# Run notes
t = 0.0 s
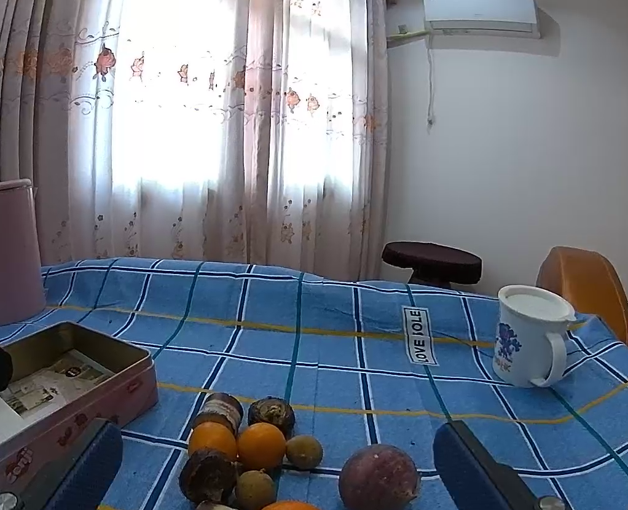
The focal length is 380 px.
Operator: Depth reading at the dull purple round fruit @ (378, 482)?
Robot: approx. 18.8 centimeters
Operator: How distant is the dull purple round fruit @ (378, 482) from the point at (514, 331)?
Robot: approx. 26.7 centimeters
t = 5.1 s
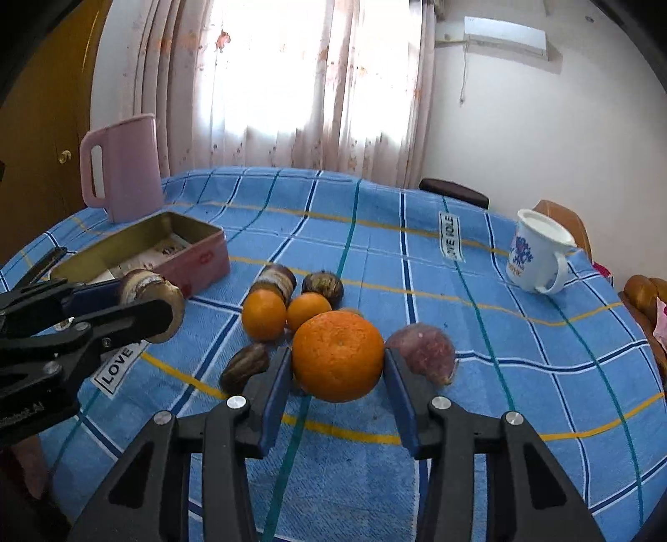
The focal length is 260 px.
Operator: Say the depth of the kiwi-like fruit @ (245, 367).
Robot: approx. 14.0 centimeters
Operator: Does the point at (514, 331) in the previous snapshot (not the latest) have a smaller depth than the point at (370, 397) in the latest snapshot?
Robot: no
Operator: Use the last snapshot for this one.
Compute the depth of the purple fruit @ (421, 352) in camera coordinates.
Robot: approx. 14.2 centimeters
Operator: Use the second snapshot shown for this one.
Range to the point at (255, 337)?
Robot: approx. 18.1 centimeters
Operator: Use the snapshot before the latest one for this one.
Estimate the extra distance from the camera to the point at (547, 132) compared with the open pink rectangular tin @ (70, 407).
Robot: approx. 181.4 centimeters
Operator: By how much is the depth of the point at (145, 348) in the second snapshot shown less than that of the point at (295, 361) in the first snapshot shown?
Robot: 24.4 centimeters
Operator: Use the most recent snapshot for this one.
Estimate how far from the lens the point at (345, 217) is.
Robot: approx. 39.7 centimeters
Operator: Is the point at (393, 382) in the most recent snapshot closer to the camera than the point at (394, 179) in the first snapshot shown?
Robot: yes
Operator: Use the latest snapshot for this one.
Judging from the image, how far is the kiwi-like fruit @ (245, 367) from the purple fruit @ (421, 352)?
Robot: approx. 10.4 centimeters
